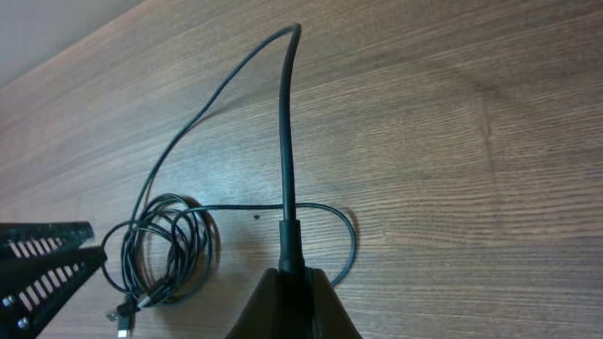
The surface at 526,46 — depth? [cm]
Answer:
22.5
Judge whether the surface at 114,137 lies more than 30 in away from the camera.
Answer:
no
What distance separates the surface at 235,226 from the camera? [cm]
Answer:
30.0
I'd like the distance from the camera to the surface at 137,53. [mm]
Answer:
445
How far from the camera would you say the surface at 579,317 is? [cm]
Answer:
18.1
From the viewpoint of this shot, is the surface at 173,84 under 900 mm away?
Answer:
yes
